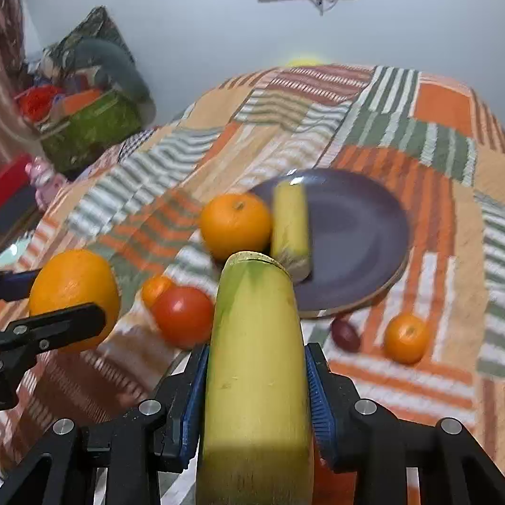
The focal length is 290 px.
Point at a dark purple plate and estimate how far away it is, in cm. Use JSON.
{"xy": [358, 222], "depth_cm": 27.0}
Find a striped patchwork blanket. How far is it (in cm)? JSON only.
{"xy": [268, 113], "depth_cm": 43.7}
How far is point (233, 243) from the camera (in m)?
0.249
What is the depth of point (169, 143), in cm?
46.2
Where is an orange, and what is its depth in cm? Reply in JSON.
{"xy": [234, 222], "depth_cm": 24.6}
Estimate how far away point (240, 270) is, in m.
0.127
